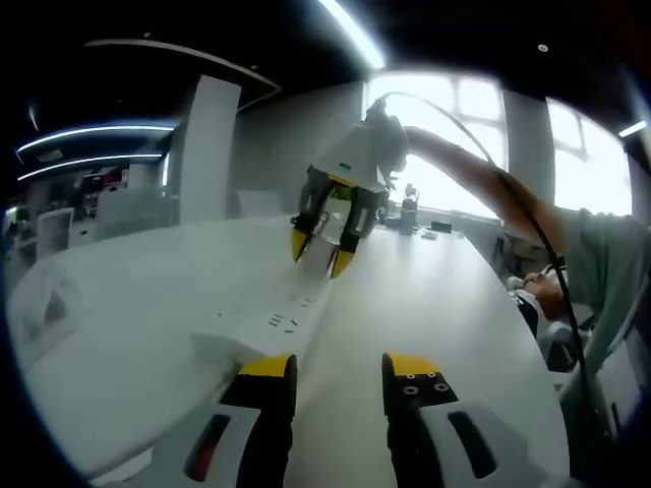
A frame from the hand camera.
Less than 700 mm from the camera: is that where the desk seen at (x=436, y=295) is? yep
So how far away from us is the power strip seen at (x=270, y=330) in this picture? about 147 mm
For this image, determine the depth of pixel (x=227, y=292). about 254 mm
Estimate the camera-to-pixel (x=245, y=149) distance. about 2961 mm
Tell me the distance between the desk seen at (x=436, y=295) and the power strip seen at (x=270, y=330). about 278 mm
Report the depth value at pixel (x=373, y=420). about 112 mm
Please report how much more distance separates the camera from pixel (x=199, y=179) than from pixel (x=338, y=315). about 1889 mm
